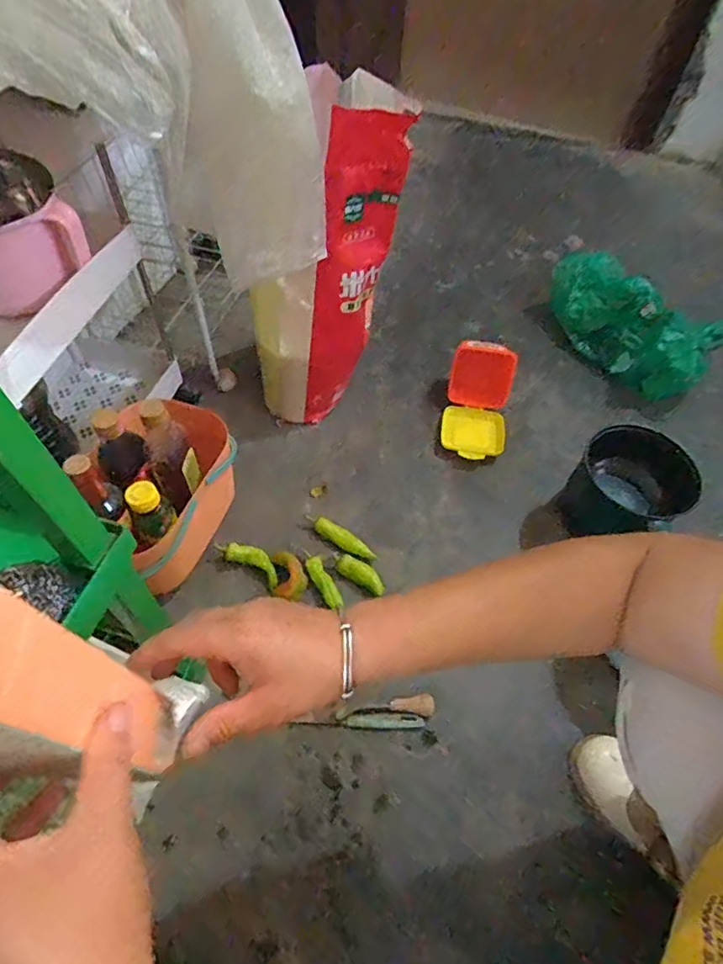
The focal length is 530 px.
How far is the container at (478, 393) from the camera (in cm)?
97.4
